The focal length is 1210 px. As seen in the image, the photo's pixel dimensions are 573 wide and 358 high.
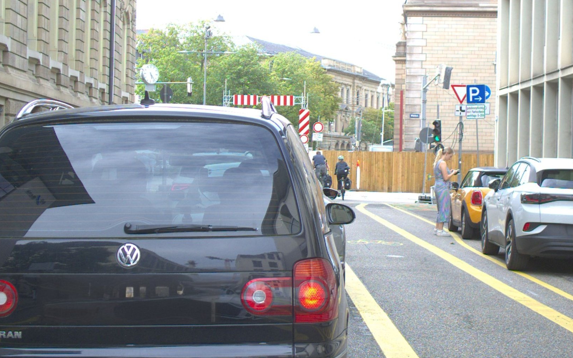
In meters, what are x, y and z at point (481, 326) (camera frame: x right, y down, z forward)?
(1.80, 1.35, 11.16)

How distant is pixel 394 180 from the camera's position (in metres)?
59.6

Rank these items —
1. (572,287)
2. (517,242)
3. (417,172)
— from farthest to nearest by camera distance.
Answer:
1. (417,172)
2. (517,242)
3. (572,287)

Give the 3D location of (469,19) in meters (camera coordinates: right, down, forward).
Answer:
(9.69, -8.36, 64.15)

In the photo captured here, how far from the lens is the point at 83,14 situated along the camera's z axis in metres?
39.5

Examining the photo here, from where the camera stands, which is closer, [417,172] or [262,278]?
[262,278]

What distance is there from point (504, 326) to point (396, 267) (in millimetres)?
5542

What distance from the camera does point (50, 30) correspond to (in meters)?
33.2

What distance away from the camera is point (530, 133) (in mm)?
40831

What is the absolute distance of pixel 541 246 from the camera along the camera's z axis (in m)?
16.5

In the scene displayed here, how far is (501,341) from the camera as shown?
1021cm

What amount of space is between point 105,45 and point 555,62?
15.6 metres

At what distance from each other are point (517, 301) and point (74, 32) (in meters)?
25.5

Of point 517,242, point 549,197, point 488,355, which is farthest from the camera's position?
point 517,242

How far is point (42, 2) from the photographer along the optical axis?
1301 inches

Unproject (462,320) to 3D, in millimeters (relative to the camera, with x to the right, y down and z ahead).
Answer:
(1692, 1342, 11630)

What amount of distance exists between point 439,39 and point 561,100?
1095 inches

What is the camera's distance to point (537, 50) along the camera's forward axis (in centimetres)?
4081

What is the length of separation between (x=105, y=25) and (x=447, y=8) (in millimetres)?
26108

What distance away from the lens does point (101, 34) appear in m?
42.9

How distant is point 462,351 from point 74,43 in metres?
28.5

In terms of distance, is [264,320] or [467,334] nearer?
[264,320]

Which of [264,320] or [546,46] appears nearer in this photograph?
[264,320]
